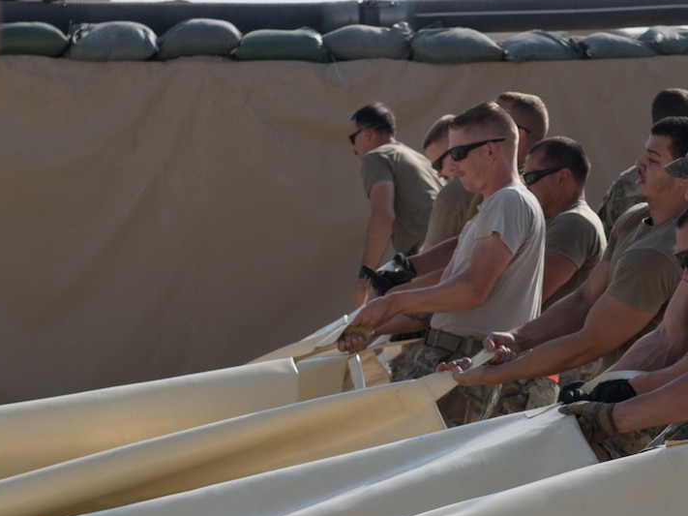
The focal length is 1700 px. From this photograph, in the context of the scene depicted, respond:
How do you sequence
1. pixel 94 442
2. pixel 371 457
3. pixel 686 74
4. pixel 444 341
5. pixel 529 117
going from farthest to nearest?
pixel 686 74
pixel 529 117
pixel 444 341
pixel 94 442
pixel 371 457

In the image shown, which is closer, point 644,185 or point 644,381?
point 644,381

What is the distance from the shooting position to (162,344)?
1113 cm

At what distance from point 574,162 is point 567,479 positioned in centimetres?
339

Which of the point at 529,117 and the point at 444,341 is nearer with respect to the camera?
the point at 444,341

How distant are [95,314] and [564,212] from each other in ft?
16.5

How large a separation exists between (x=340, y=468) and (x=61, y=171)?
23.4ft

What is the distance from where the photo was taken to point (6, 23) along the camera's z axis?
11.4 m

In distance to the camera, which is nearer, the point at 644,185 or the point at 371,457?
the point at 371,457

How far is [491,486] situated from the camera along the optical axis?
13.8ft

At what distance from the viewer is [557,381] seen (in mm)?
6888

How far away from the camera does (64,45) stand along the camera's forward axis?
37.0 feet

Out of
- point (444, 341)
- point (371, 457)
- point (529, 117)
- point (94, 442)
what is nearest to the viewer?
point (371, 457)

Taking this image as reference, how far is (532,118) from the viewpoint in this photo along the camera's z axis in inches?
305

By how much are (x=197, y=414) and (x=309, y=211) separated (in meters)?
5.75

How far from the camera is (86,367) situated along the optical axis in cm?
1107

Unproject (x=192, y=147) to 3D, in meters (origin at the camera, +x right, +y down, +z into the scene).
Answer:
(-0.97, -0.71, 11.19)

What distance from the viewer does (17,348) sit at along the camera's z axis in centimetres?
1109

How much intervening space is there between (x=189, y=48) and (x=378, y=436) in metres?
6.52

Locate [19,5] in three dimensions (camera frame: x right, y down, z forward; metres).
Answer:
(-2.13, -1.67, 11.64)

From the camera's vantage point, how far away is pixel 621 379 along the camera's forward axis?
4840 mm

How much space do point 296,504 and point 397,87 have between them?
278 inches

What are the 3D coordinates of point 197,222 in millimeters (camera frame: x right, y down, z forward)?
(-938, -228, 11194)
